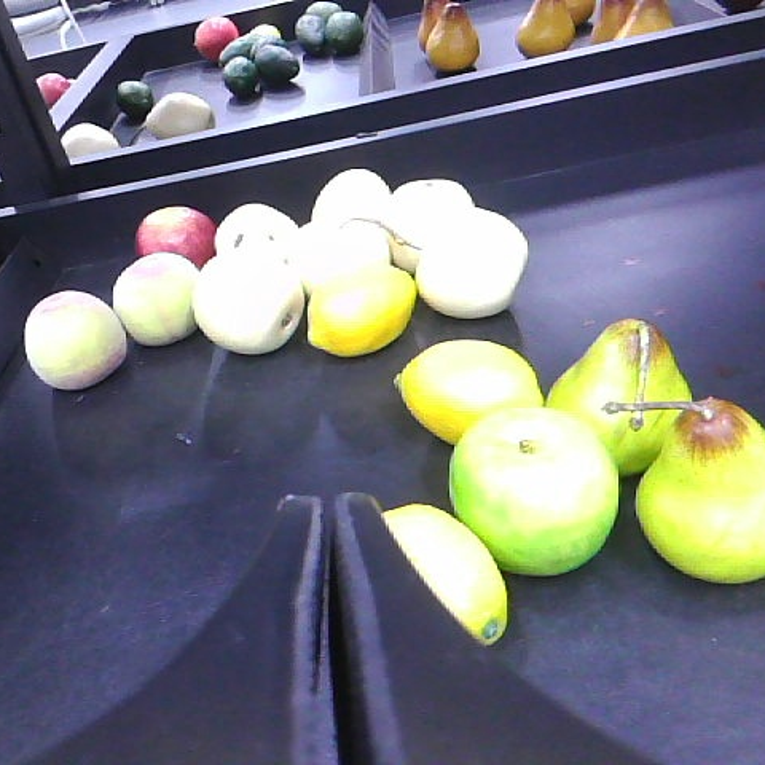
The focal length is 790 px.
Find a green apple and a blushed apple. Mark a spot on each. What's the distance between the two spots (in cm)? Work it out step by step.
Green apple: pixel (533, 474), depth: about 36.4 cm
Blushed apple: pixel (75, 338), depth: about 60.3 cm
Difference in the image plane: about 29.4 cm
Depth difference = 60.3 - 36.4 = 23.9 cm
Distance = sqrt(difference in the image plane^2 + depth difference^2) = sqrt(29.4^2 + 23.9^2) = 37.9 cm
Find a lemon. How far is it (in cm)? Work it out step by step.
Location: (443, 550)
Opposite edges: (408, 505), (504, 627)
Size in the image = sqrt((504 - 408)^2 + (627 - 505)^2) = 155 px
Actual size: about 7.0 cm
Distance = focal length * actual size / size in the image = 790 * 7.0 / 155 = 35.7 cm
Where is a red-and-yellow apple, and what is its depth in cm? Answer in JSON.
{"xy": [182, 230], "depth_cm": 70.7}
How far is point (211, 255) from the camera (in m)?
0.724
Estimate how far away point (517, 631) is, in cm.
37.4
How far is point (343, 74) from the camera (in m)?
1.263
